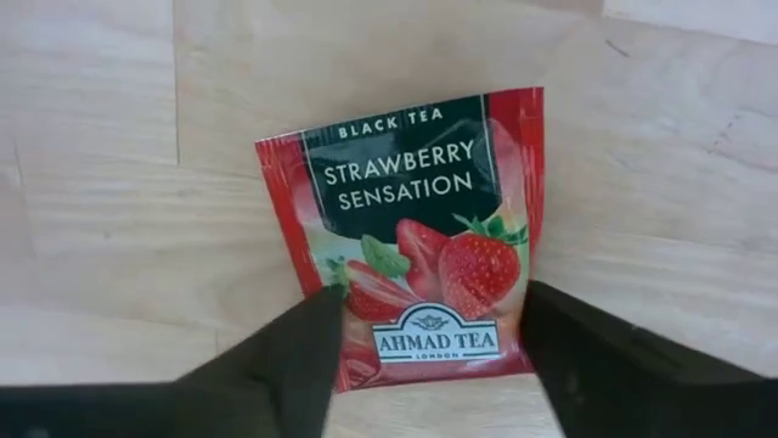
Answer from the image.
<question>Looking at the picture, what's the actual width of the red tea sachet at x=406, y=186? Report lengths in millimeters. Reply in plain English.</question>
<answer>The red tea sachet at x=406, y=186 has a width of 52 millimeters.</answer>
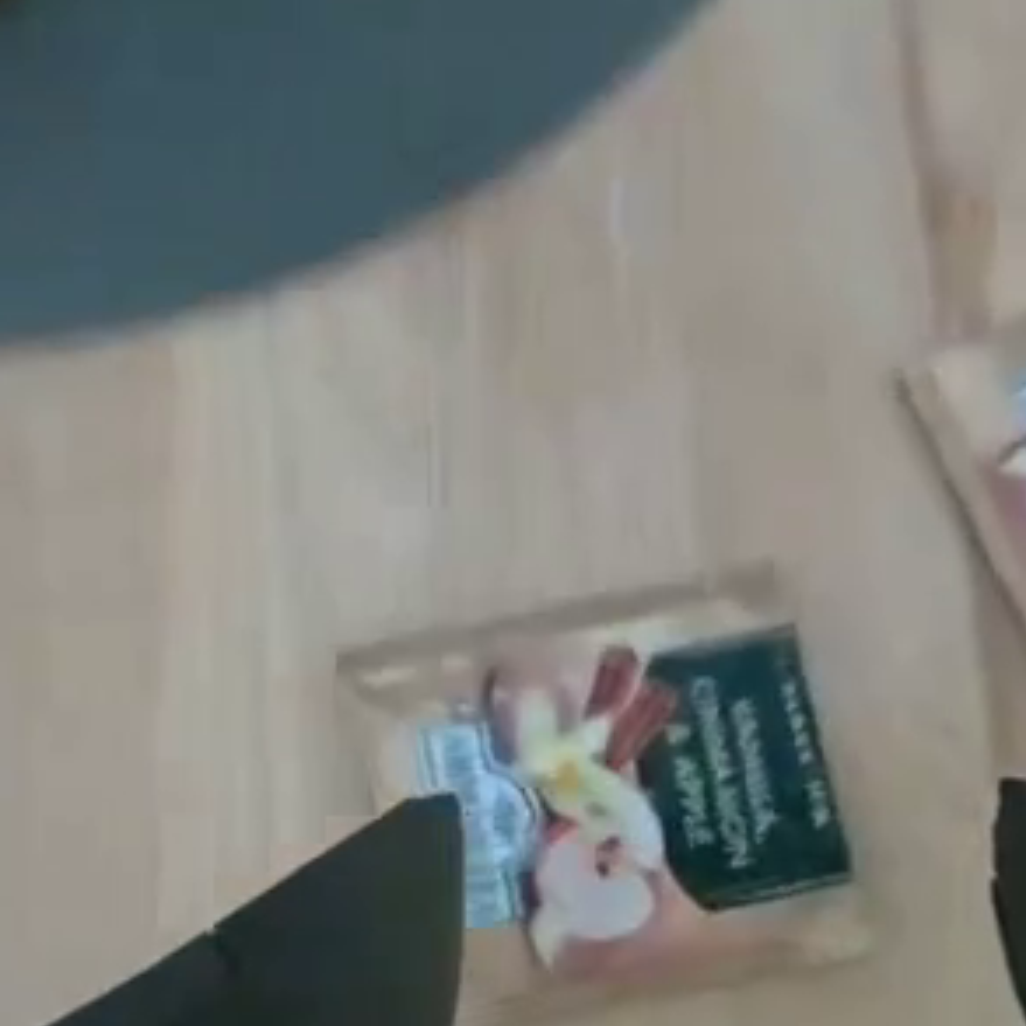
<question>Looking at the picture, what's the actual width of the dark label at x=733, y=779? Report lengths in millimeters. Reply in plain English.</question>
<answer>The dark label at x=733, y=779 has a width of 30 millimeters.</answer>
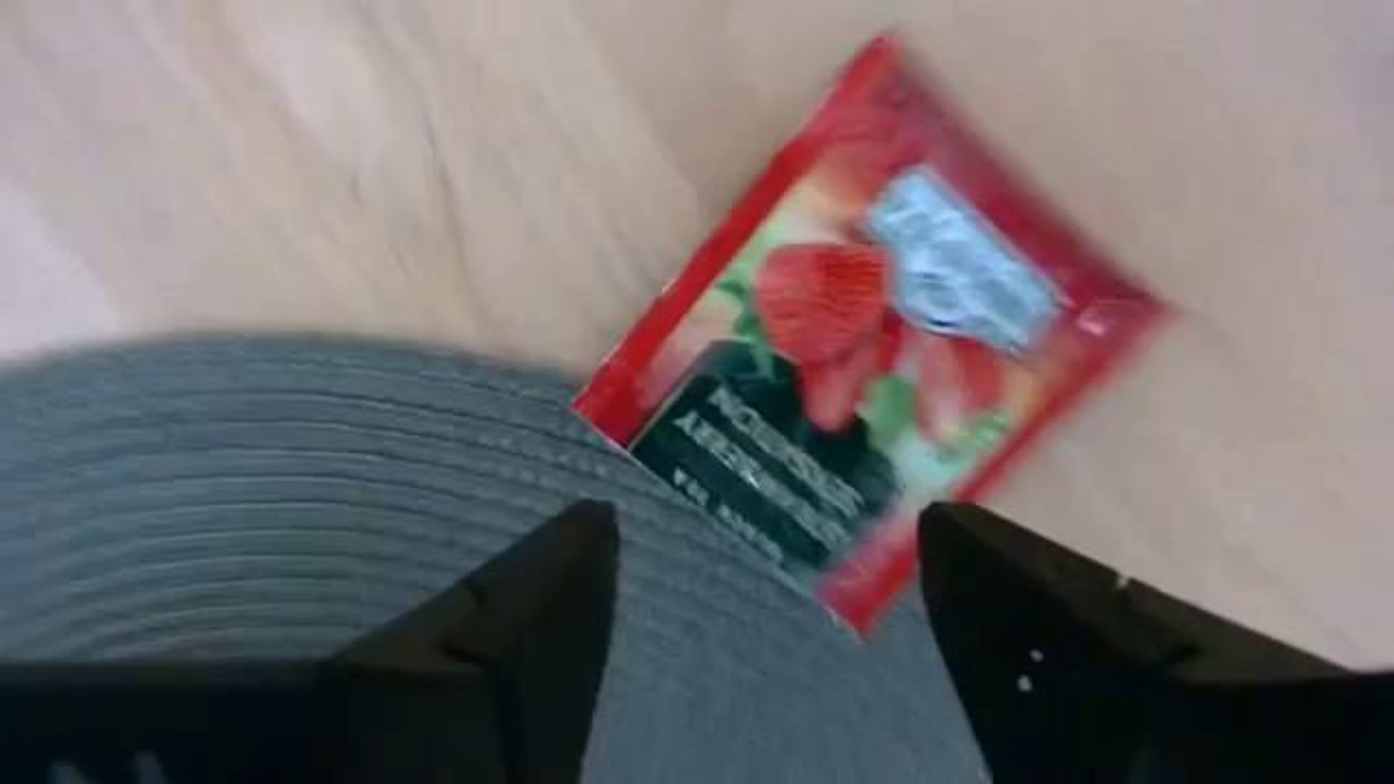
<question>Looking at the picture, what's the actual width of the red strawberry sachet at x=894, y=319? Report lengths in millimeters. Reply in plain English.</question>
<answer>The red strawberry sachet at x=894, y=319 has a width of 70 millimeters.</answer>
